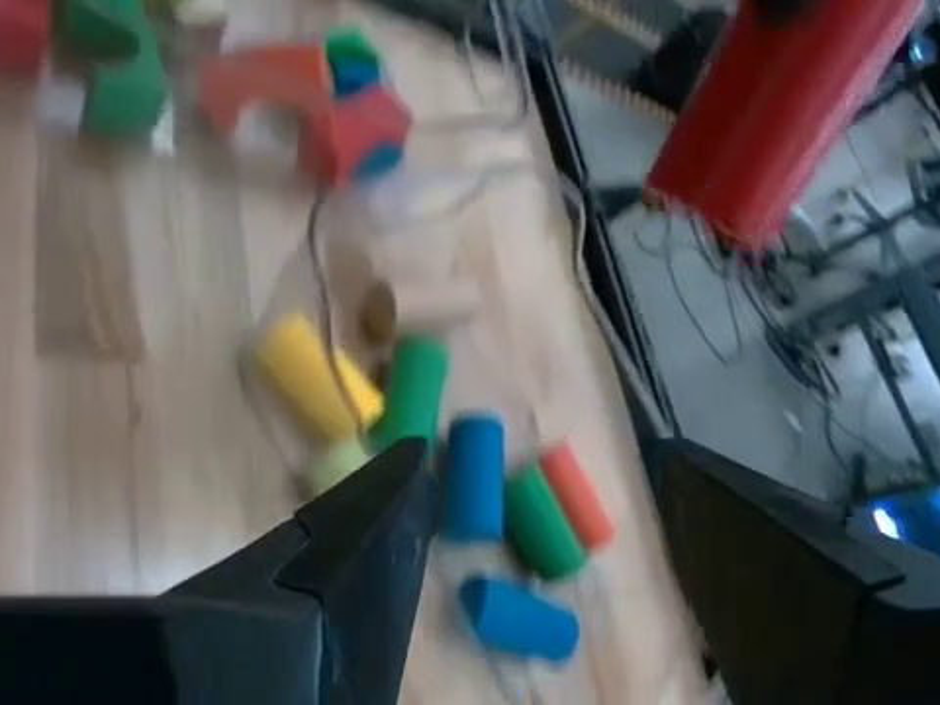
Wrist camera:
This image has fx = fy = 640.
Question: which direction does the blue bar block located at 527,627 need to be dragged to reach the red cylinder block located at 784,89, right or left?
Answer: right

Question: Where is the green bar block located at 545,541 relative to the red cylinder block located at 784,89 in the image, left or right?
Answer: left

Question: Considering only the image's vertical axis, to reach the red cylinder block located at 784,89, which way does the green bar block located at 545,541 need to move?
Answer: up

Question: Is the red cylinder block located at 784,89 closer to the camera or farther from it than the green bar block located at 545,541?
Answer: closer

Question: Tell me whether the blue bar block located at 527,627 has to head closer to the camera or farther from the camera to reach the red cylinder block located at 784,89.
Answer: closer

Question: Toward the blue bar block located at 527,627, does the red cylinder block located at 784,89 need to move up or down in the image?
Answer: down

